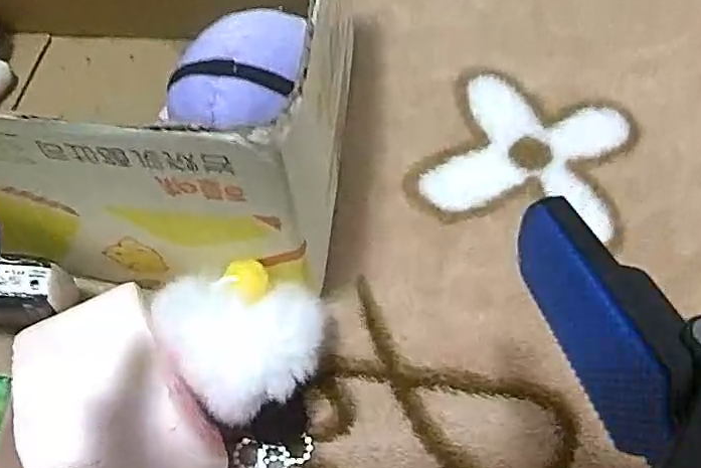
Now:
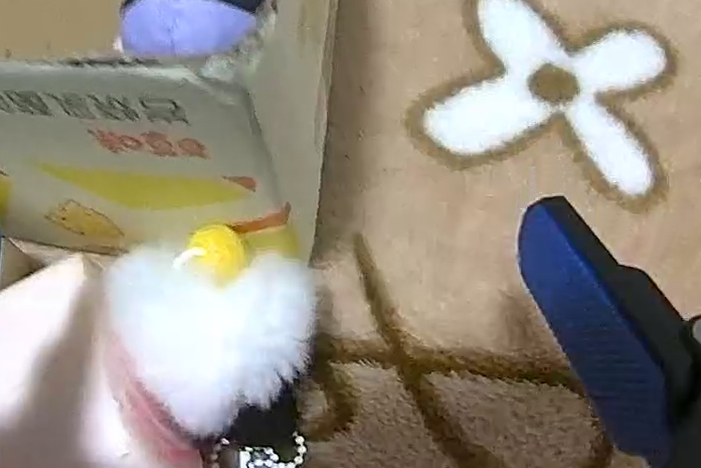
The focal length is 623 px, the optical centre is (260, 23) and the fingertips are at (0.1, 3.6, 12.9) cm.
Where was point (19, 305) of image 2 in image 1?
[80, 320]
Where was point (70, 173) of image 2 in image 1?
[132, 214]
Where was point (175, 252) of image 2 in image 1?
[212, 279]
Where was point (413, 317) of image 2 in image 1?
[405, 342]
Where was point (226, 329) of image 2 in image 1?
[254, 338]
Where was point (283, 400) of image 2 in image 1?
[296, 401]
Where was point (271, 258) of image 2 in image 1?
[289, 286]
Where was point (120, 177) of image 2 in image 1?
[173, 217]
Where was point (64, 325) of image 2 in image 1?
[121, 335]
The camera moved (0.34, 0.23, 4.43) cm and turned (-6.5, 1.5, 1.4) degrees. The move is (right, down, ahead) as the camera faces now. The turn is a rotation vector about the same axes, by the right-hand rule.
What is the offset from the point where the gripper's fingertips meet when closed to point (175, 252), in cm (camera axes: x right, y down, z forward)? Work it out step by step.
Match in image 1: (212, 279)
Lens distortion: too large to triangulate
Estimated depth ≈ 14.9 cm
Right of the camera ≈ -2.1 cm
Down from the camera ≈ 5.8 cm
Offset = (right, down, depth) - fingertips = (-2.1, 5.8, 14.9) - (0.1, 3.6, 12.9) = (-2.2, 2.2, 2.0) cm
Would closing now pinch that exact spot? no
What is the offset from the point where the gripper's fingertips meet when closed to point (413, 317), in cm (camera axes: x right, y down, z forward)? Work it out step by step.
Match in image 1: (405, 342)
Lens distortion: too large to triangulate
Estimated depth ≈ 16.6 cm
Right of the camera ≈ 4.6 cm
Down from the camera ≈ 8.7 cm
Offset = (right, down, depth) - fingertips = (4.6, 8.7, 16.6) - (0.1, 3.6, 12.9) = (4.5, 5.1, 3.7) cm
Would closing now pinch that exact spot? no
